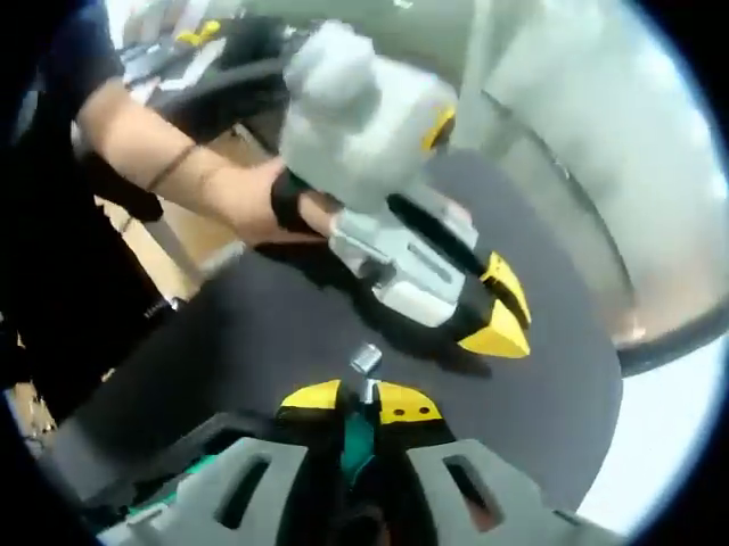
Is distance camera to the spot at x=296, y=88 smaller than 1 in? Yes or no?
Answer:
no
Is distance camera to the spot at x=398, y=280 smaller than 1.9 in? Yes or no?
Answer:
no
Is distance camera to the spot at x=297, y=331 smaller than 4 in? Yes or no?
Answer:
no
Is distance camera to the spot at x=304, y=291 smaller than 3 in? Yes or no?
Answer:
no
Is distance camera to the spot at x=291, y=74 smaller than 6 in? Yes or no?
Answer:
yes
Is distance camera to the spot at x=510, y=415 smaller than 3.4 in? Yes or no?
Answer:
no
